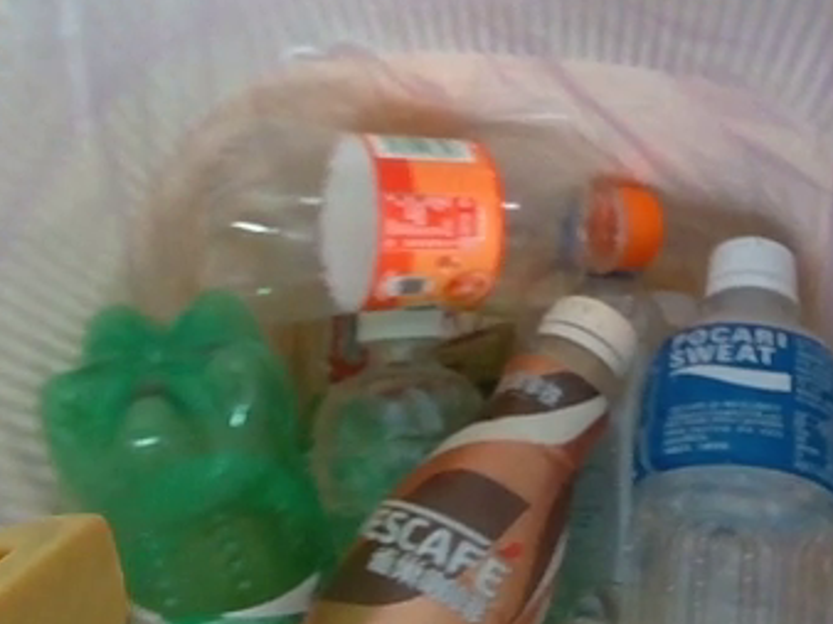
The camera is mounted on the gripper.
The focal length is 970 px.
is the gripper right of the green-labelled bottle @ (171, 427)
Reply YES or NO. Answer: YES
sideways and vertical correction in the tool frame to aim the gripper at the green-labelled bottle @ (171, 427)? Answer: 3.3 inches to the left, 3.0 inches down
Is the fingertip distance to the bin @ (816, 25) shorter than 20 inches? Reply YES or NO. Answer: YES
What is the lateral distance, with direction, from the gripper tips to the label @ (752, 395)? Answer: 2.6 inches to the right
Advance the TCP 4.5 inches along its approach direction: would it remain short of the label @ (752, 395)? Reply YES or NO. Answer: YES
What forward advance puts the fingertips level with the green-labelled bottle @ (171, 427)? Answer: roughly 4.5 inches
